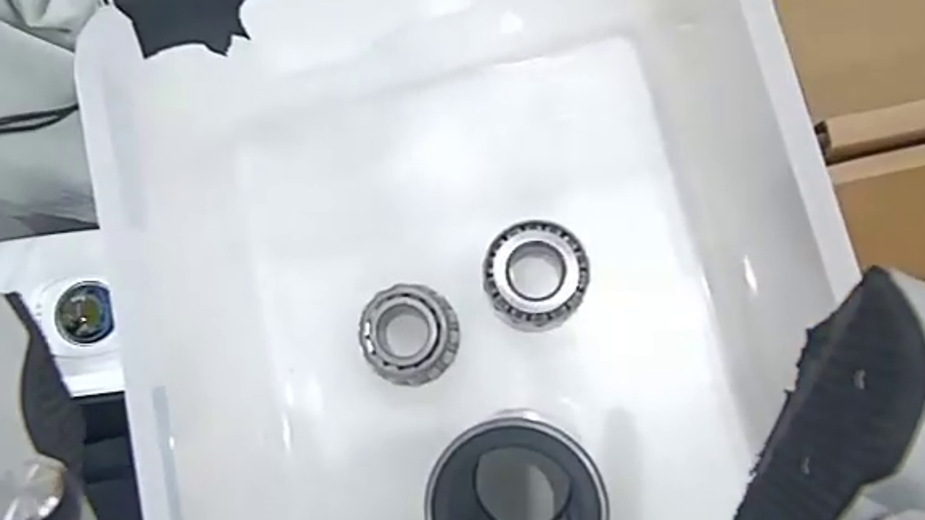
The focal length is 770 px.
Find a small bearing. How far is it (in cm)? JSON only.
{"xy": [533, 275], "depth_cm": 28.5}
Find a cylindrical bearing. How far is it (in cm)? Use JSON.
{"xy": [513, 504], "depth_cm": 22.1}
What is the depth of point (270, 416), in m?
0.299
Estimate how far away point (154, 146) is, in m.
0.260
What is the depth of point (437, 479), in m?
0.219
